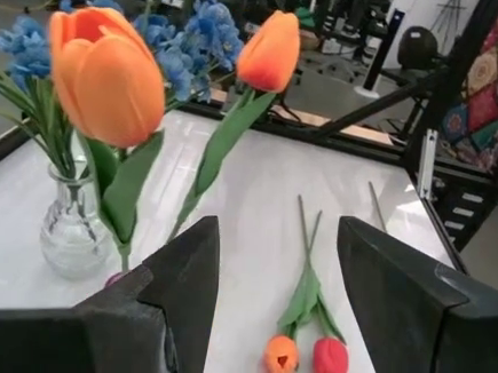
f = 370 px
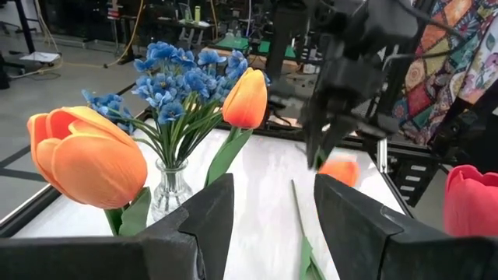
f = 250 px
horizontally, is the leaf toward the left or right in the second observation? left
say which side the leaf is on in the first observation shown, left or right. left
